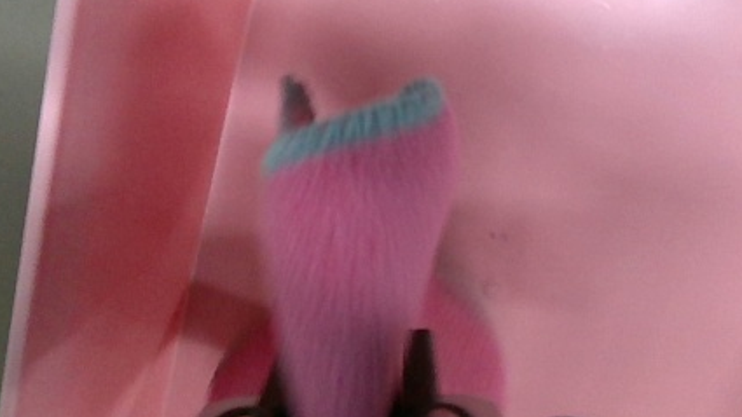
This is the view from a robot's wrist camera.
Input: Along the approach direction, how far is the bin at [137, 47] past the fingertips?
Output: 0.9 cm
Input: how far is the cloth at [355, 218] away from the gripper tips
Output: 4.9 cm
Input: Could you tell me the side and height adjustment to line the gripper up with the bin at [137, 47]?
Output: 5.4 cm to the left and 7.6 cm up
